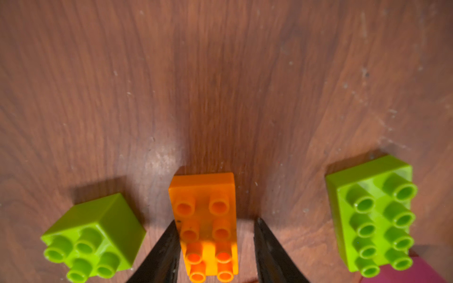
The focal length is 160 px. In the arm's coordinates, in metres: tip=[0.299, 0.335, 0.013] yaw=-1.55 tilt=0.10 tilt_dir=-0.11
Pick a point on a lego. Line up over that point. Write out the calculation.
Lego: pixel (204, 208)
Going straight down, the gripper lands at: (220, 229)
Error right in the picture ≈ -0.007 m
Error up in the picture ≈ 0.024 m
Picture right, in the arm's axes = (cos(yaw), sin(yaw)) = (cos(-1.55), sin(-1.55)) = (0.021, -1.000)
Picture up, in the arm's axes = (-sin(yaw), cos(yaw)) = (1.000, 0.021)
Move = error right × picture right + error up × picture up = -0.007 × (0.021, -1.000) + 0.024 × (1.000, 0.021) = (0.024, 0.008) m
Target = tip + move = (0.299, 0.335) + (0.024, 0.008) = (0.323, 0.343) m
Length of the move = √(0.024² + 0.008²) = 0.025 m
Lined up before moving (within 0.02 m)? 0.025 ≥ 0.02, so no
